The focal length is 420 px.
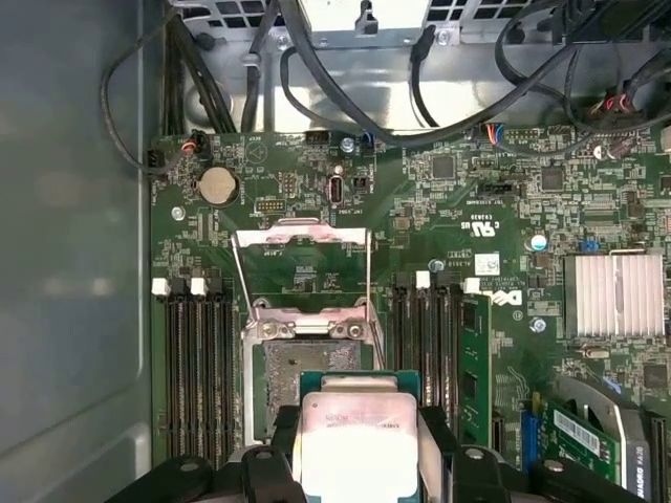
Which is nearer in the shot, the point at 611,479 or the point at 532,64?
the point at 611,479

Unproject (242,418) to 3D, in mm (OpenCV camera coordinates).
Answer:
(-49, 89, 226)

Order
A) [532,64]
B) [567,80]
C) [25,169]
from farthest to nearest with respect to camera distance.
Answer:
[532,64], [567,80], [25,169]

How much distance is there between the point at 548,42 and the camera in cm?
23.8

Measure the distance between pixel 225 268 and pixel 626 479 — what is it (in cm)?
19.8

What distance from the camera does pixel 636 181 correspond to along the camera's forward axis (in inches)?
8.66

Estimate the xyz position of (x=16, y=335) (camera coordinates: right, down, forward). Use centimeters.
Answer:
(-10.9, 2.7, 14.1)

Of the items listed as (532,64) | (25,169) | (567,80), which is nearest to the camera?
(25,169)

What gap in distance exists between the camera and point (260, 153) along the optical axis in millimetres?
229

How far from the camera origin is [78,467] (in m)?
0.17

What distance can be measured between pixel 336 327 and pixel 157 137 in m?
0.14

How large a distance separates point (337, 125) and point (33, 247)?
157 mm

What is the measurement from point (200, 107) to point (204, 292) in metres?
0.11

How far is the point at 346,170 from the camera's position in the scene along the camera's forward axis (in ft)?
0.74

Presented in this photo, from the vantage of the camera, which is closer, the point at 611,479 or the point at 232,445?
the point at 611,479

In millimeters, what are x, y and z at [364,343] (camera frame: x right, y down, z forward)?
(17, 46, 221)

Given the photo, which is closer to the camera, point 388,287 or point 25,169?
point 25,169

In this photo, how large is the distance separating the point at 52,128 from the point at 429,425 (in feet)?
0.58

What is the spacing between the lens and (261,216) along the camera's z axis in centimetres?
22.9

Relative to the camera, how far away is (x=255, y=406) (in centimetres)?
22.4

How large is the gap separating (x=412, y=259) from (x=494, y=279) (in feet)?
0.15

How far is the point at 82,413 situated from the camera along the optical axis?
175 millimetres

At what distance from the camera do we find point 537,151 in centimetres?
22.2
